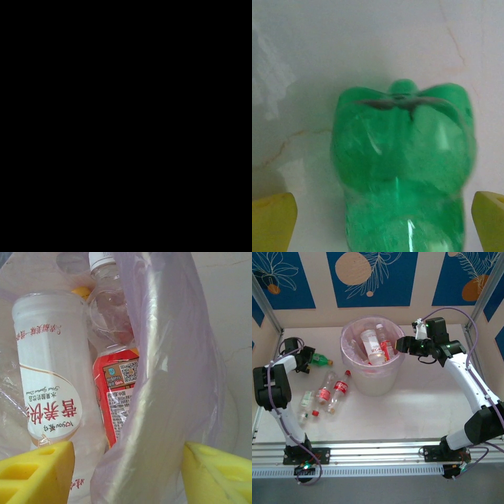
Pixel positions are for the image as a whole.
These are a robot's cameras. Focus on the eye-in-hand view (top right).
please estimate depth for the green bottle at (401, 168) Answer: 7.2 cm
please estimate depth for point (276, 94) Answer: 8.4 cm
please estimate depth for point (344, 235) Answer: 12.7 cm
